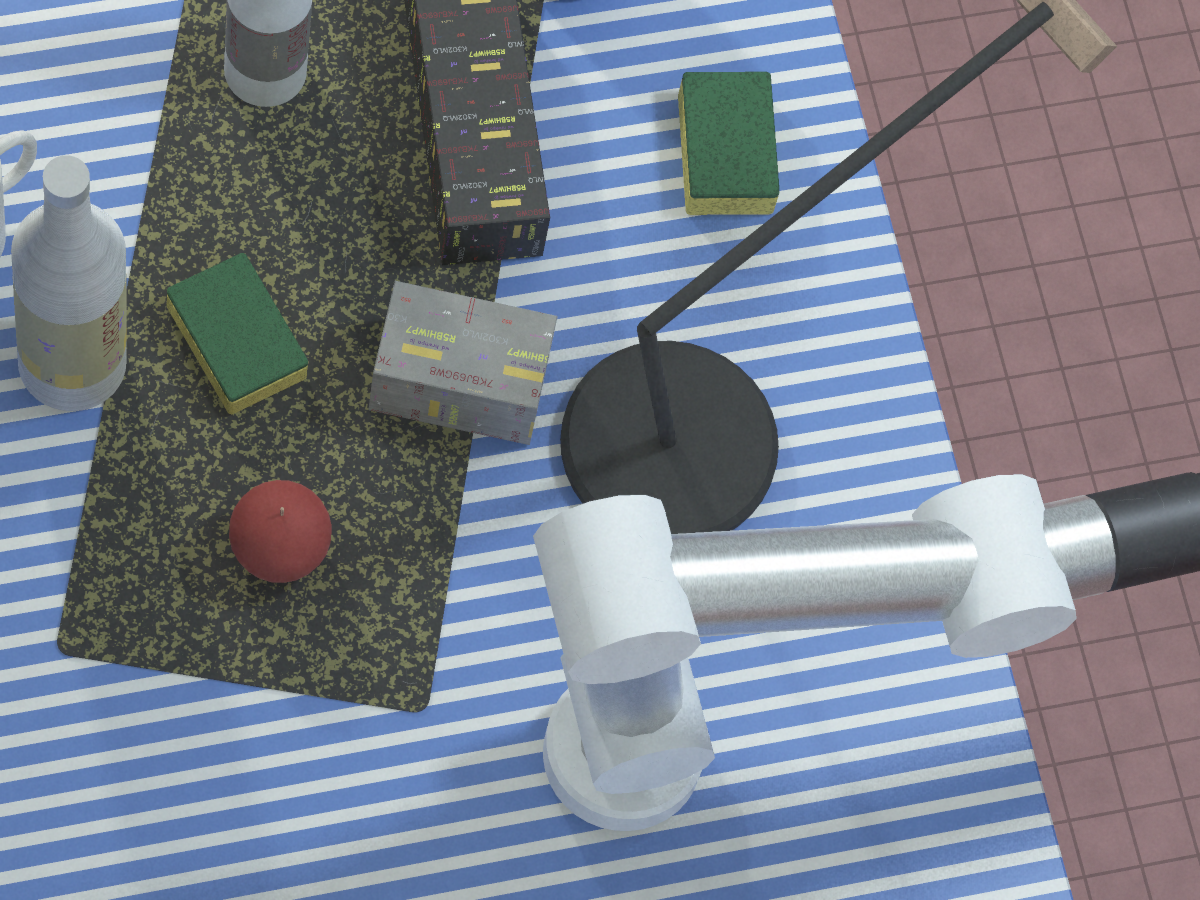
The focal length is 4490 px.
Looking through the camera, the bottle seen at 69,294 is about 3.0 m away.
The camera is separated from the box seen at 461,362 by 3.1 m.
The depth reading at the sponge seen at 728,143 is 3.2 m.
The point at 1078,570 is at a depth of 2.8 m.
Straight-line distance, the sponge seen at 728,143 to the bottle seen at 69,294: 0.5 m.
